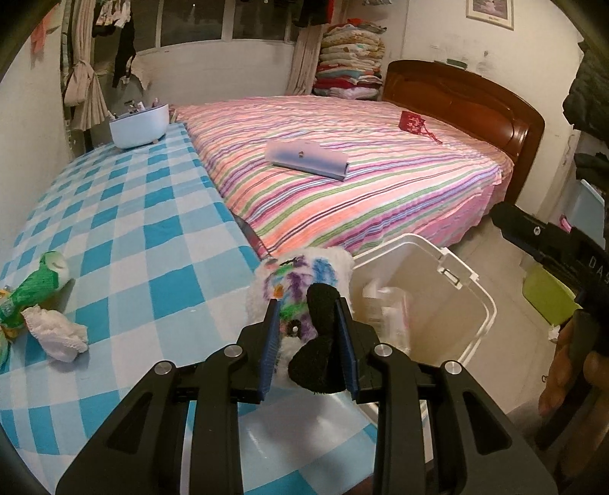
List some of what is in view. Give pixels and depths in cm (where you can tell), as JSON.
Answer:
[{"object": "green box", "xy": [548, 297]}, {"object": "white bin", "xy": [476, 301], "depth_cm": 23.8}, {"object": "blue checked table", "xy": [152, 229], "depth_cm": 27.6}, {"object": "fluffy white plush toy", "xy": [301, 286], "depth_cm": 12.5}, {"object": "pale blue bowl", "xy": [139, 128], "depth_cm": 50.1}, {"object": "red pouch", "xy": [411, 123], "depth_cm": 87.1}]

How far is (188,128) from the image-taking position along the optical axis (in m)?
0.744

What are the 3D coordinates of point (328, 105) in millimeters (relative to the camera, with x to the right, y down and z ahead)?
(133, -847, 1181)

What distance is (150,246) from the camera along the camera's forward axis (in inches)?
9.87

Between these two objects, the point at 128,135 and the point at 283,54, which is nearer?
the point at 128,135

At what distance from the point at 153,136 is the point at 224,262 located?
2.045 ft

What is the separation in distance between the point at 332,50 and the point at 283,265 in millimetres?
2951

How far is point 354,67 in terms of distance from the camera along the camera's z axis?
1885 mm

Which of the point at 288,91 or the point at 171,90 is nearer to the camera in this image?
the point at 171,90

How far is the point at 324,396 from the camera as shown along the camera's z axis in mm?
152

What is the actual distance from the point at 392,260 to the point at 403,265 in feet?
0.106

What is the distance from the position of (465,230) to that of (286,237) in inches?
38.57

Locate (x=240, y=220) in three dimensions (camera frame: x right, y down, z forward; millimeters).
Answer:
(-104, -48, 363)

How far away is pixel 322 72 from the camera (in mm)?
2173

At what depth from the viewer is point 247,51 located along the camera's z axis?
1.894 meters

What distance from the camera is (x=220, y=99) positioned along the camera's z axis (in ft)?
6.987

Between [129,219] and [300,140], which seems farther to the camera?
[300,140]

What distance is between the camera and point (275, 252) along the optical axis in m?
0.305
